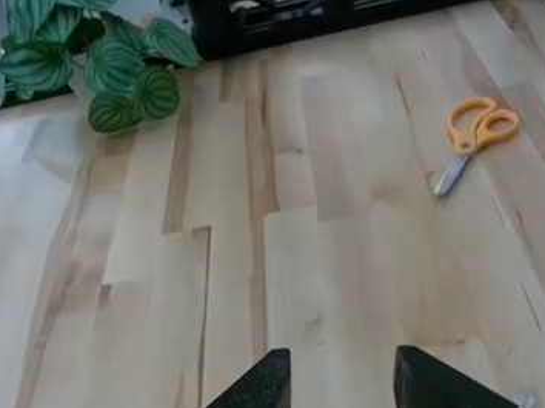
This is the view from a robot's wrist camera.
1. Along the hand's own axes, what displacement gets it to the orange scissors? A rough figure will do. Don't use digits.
Right fourteen centimetres; up three centimetres; forward thirty-two centimetres.
